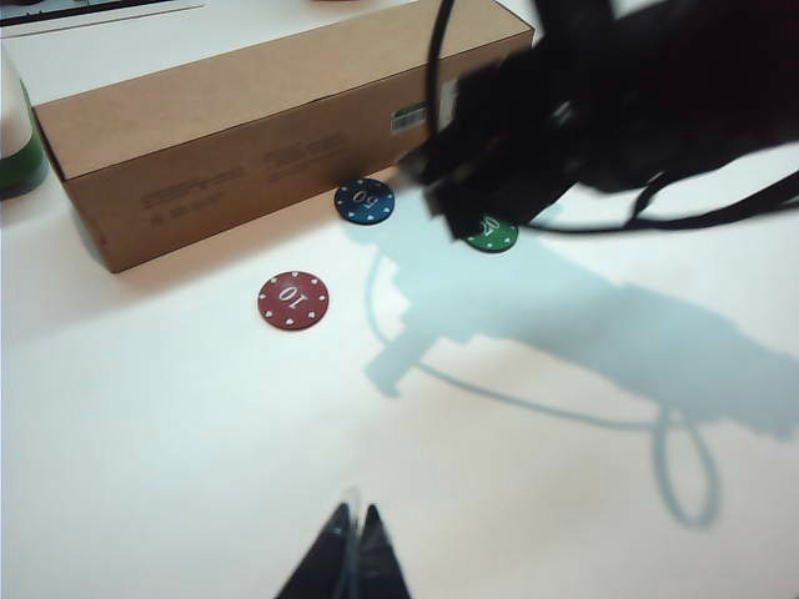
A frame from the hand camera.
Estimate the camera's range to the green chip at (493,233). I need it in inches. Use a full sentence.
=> Looking through the camera, the green chip at (493,233) is about 13.8 in away.
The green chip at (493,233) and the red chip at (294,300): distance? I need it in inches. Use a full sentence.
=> The distance from the green chip at (493,233) to the red chip at (294,300) is 5.1 in.
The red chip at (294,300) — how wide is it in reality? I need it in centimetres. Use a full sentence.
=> Side to side, the width of the red chip at (294,300) is about 3.8 cm.
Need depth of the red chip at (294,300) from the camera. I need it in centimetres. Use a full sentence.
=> The distance from the camera to the red chip at (294,300) is 31.0 cm.
